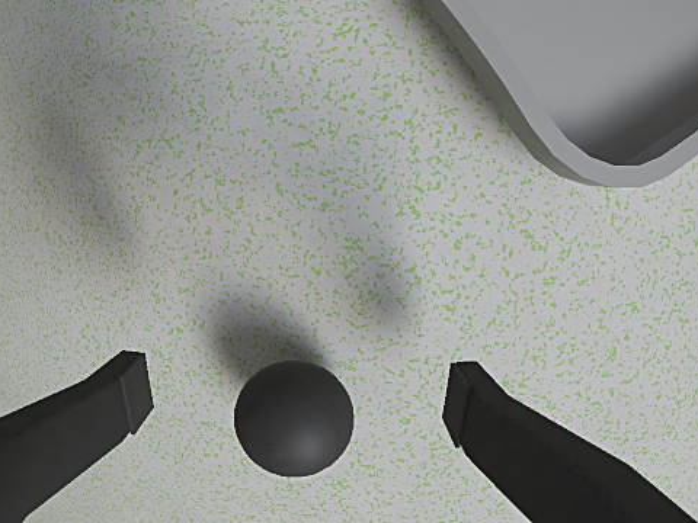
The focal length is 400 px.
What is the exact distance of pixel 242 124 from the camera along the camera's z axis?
164mm

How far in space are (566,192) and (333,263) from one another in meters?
0.101

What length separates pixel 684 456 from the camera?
0.500 feet

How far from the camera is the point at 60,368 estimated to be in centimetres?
22.5

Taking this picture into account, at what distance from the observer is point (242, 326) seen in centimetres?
18.4

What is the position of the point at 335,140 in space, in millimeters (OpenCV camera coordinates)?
(-5, -49, 158)

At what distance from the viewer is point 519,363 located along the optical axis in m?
0.162

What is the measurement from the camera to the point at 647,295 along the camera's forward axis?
0.144 meters

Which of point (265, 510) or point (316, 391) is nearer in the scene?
point (316, 391)

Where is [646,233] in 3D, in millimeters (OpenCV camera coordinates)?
(127, -12, 139)

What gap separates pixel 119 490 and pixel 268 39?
1.061ft

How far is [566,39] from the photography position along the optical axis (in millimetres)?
127

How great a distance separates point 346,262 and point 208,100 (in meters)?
0.096

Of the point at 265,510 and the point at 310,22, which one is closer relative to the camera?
the point at 310,22

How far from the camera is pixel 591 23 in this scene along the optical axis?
123 mm

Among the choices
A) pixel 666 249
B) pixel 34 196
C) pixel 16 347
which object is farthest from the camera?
pixel 16 347

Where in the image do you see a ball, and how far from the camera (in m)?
(294,419), 0.136 m

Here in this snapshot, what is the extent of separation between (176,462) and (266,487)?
63mm
